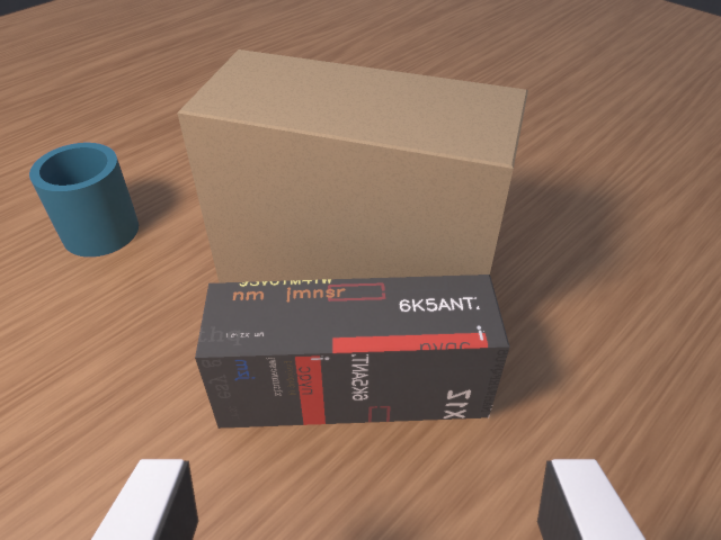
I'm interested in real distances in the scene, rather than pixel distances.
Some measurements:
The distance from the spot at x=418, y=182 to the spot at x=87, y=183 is 0.156 metres.
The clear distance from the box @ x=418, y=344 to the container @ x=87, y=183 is 0.092 metres.
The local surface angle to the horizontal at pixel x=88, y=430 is 0 deg.
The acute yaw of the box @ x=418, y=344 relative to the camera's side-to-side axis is 3 deg.
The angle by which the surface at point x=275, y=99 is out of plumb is 90 deg.
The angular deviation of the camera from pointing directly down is 45 deg.
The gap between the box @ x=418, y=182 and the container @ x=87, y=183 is 0.055 metres.
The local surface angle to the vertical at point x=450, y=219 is 0 deg.
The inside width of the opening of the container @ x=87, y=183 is 0.030 metres.
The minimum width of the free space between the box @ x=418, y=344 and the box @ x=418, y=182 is 0.004 metres.
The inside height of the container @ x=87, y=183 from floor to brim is 0.033 metres.
